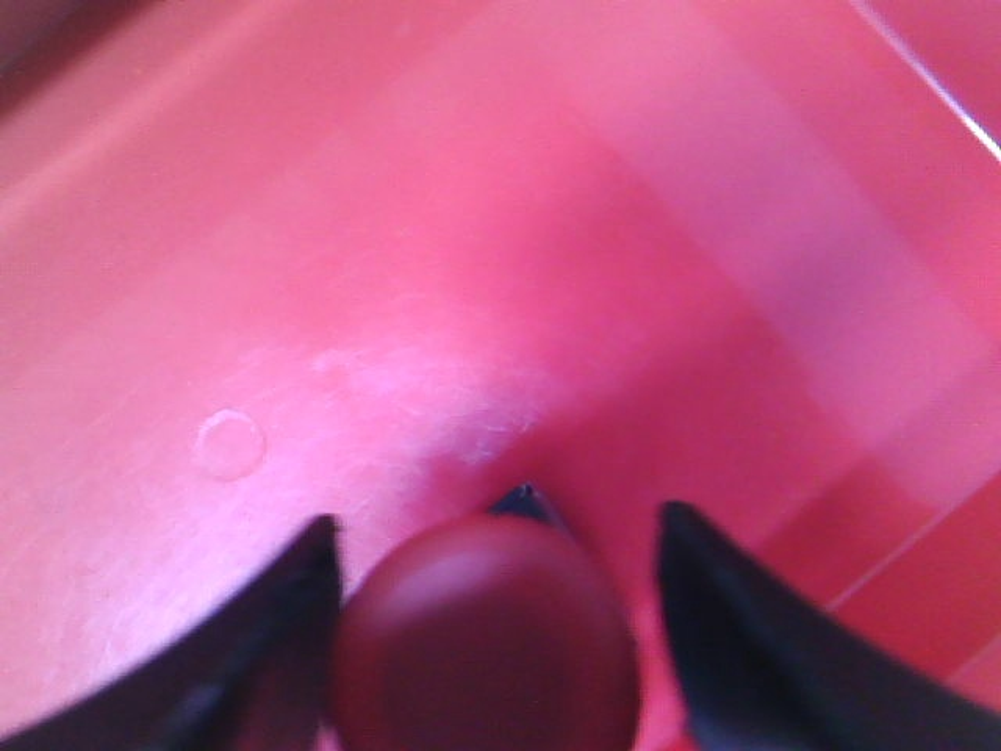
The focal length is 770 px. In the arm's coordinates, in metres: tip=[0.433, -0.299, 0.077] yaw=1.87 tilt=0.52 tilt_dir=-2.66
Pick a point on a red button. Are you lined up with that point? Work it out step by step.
Red button: pixel (484, 642)
Going straight down, the gripper lands at: (514, 568)
Error right in the picture ~ -0.001 m
Error up in the picture ~ -0.005 m
Picture right, in the arm's axes = (cos(yaw), sin(yaw)) = (cos(1.87), sin(1.87)) = (-0.295, 0.956)
Picture up, in the arm's axes = (-sin(yaw), cos(yaw)) = (-0.956, -0.295)
Move = error right * picture right + error up * picture up = -0.001 * (-0.295, 0.956) + (-0.005) * (-0.956, -0.295) = (0.005, 0.001) m
Goal = tip + move = (0.433, -0.299) + (0.005, 0.001) = (0.438, -0.298) m
Distance to move = sqrt(0.005**2 + 0.001**2) = 0.005 m
Lined up (within 0.02 m)? 0.005 < 0.02, so yes
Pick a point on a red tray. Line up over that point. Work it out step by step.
Red tray: pixel (471, 237)
Going straight down, the gripper lands at: (514, 568)
Error right in the picture ~ -0.013 m
Error up in the picture ~ 0.068 m
Picture right, in the arm's axes = (cos(yaw), sin(yaw)) = (cos(1.87), sin(1.87)) = (-0.295, 0.956)
Picture up, in the arm's axes = (-sin(yaw), cos(yaw)) = (-0.956, -0.295)
Move = error right * picture right + error up * picture up = -0.013 * (-0.295, 0.956) + 0.068 * (-0.956, -0.295) = (-0.061, -0.032) m
Goal = tip + move = (0.433, -0.299) + (-0.061, -0.032) = (0.372, -0.331) m
Distance to move = sqrt((-0.061)**2 + (-0.032)**2) = 0.069 m
Lined up already (within 0.02 m)? 0.069 >= 0.02, so no
